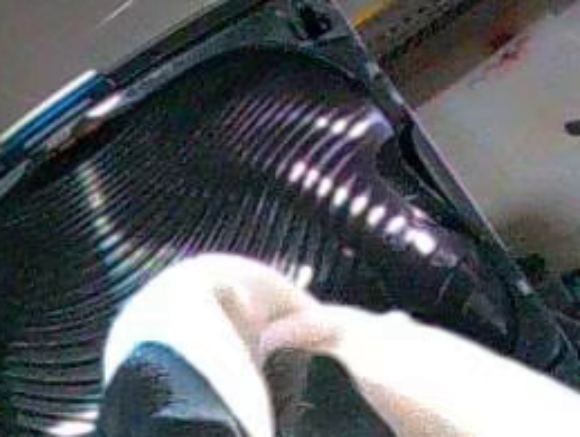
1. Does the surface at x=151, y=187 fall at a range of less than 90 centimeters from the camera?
yes
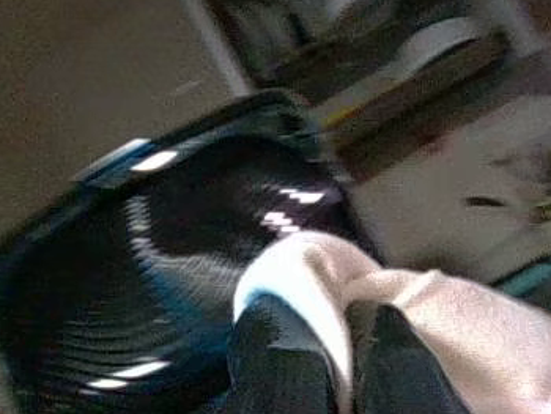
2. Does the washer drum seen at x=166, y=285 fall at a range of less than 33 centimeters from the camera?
no
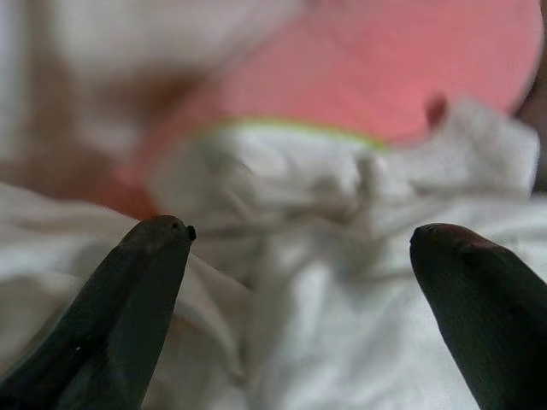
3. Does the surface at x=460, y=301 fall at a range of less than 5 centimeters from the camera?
no
